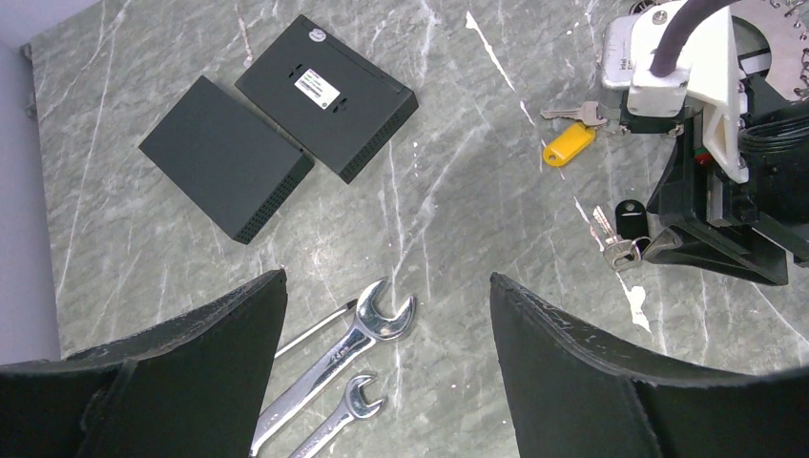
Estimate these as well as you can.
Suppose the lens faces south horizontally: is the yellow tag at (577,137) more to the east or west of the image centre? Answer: West.
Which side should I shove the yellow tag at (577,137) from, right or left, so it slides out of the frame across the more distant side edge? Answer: Right.
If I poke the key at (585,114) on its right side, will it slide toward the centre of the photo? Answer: Yes.
